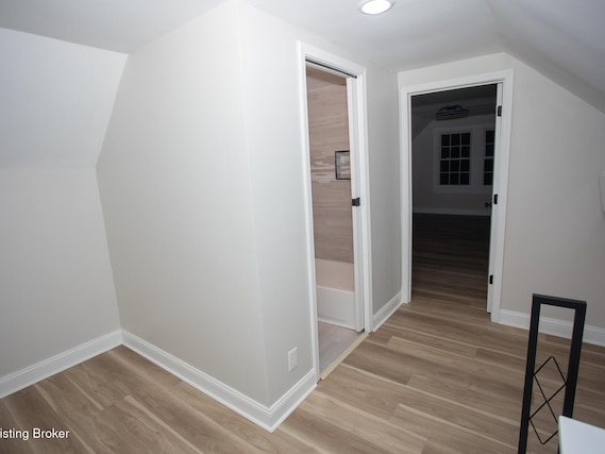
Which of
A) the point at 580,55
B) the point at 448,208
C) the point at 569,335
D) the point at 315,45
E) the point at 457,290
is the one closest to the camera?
the point at 580,55

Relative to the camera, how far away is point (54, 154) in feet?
7.64

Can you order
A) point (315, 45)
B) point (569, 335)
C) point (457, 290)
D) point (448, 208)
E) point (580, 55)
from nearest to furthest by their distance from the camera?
1. point (580, 55)
2. point (315, 45)
3. point (569, 335)
4. point (457, 290)
5. point (448, 208)

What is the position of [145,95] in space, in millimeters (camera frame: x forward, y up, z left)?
(2073, 813, 972)

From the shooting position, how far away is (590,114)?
2.42 meters

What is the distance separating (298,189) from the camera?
198cm

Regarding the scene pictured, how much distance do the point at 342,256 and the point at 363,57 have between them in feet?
5.26

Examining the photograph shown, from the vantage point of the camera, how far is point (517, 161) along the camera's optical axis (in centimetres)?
273

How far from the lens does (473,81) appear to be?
2767mm

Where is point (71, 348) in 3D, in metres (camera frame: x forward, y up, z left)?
(2.59, -0.94, 1.79)

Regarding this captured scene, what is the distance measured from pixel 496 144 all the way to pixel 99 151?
3137 mm

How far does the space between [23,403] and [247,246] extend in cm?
192

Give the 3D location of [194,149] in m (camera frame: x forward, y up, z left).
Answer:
(1.87, 0.43, 0.60)

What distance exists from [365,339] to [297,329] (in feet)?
3.14

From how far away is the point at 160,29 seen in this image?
1.78 m

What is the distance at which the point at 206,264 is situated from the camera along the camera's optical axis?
200 cm

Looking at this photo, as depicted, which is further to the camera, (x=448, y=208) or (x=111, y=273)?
(x=448, y=208)

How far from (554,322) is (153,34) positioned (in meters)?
3.47

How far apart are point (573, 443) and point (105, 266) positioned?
3000 mm

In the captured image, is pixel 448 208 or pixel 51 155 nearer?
pixel 51 155

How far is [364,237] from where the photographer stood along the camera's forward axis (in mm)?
2725

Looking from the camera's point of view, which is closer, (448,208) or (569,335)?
(569,335)

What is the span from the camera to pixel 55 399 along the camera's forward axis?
2.20 metres
